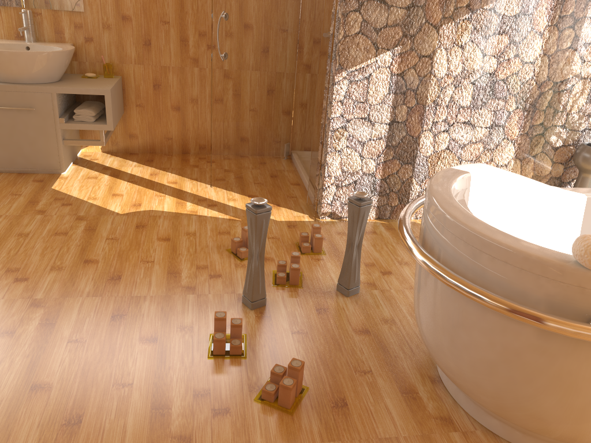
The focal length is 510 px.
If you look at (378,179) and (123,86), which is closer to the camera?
(378,179)

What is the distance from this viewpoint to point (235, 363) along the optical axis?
1839mm

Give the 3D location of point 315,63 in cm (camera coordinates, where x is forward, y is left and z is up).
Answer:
(386, -15, 119)

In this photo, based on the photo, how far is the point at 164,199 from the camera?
314cm

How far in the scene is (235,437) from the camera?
1.54m

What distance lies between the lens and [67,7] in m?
3.43

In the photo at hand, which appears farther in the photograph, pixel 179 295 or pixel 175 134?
pixel 175 134

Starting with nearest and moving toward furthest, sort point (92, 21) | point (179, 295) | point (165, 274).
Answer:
point (179, 295), point (165, 274), point (92, 21)

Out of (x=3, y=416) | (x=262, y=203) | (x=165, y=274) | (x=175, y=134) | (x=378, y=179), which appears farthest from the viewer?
(x=175, y=134)

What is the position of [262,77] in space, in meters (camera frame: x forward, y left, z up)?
(3.47, 0.23, 0.98)

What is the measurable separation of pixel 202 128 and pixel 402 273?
211cm

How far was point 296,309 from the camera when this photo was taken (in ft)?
7.14

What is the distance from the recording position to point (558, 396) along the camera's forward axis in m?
1.36

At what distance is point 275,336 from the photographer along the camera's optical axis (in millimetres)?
1998

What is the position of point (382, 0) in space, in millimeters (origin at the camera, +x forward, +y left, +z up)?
(2550, -436, 1100)

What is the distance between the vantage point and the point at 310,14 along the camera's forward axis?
3702 millimetres

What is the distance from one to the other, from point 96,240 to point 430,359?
171 cm

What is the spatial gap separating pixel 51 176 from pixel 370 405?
263 cm

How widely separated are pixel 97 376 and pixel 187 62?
2.60m

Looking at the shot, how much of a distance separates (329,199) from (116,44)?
6.31 feet

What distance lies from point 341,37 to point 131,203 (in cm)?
153

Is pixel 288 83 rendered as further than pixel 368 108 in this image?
Yes

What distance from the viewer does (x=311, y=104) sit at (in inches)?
157
